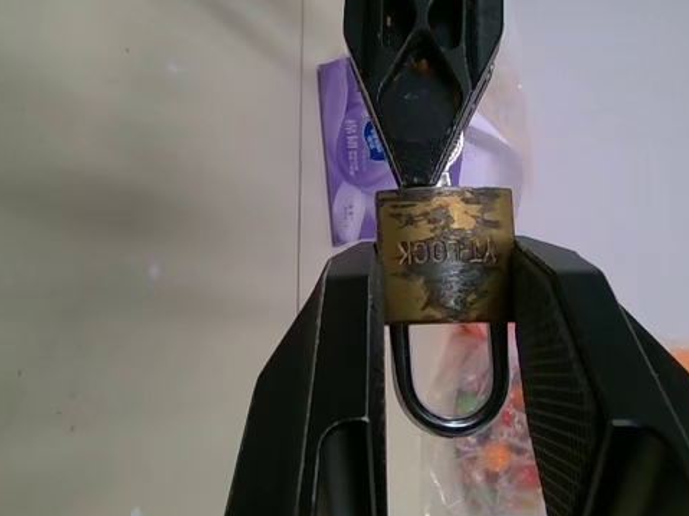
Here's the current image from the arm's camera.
[INFO] range to the point at (469,35): 98 mm
[INFO] measured depth of the point at (361,84): 102 mm
[INFO] range to the point at (124,280): 209 mm
[INFO] depth at the brass padlock at (443,256): 97 mm
